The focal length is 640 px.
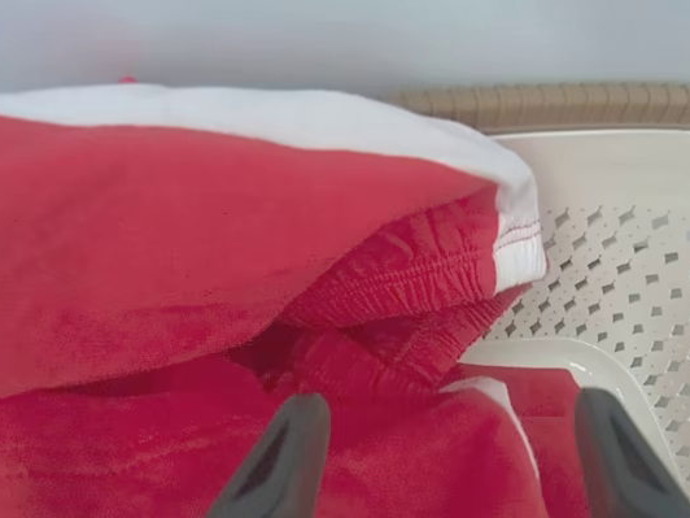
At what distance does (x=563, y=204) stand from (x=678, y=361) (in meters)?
0.073

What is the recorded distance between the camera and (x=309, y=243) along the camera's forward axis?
13.5 cm

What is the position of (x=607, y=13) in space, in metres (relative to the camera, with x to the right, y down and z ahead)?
(0.062, -0.058, 0.144)

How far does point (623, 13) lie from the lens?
14.4 centimetres

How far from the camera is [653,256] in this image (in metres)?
0.198

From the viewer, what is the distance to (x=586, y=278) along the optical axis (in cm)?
22.0

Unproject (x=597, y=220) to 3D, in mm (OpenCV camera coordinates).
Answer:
(83, -13, 198)

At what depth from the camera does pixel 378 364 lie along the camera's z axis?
0.579 feet

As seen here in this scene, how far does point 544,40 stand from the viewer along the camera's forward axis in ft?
0.498

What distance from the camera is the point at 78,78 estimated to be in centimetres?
15.2

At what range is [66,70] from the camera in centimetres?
14.9

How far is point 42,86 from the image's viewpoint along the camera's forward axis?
0.153 m

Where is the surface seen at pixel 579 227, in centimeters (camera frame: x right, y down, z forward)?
(7.9, -1.0, 20.3)
